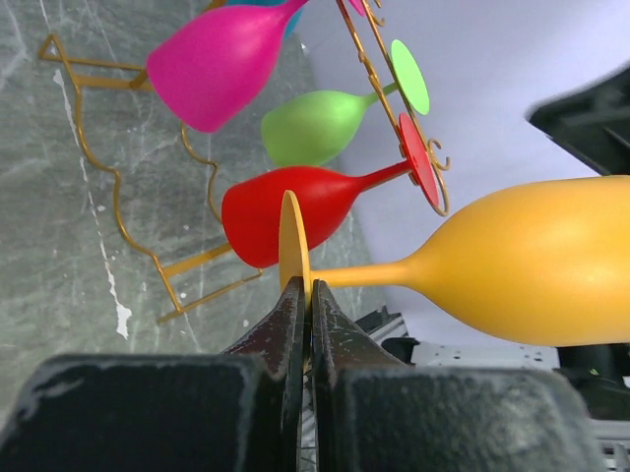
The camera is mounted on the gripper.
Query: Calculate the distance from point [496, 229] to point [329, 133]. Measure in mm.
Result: 270
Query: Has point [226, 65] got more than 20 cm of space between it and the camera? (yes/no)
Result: yes
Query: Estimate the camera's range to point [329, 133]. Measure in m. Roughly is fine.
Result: 0.40
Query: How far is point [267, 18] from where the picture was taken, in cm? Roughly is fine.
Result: 29
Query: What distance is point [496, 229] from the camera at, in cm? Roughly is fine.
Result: 16
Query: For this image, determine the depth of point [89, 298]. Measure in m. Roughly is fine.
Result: 0.40
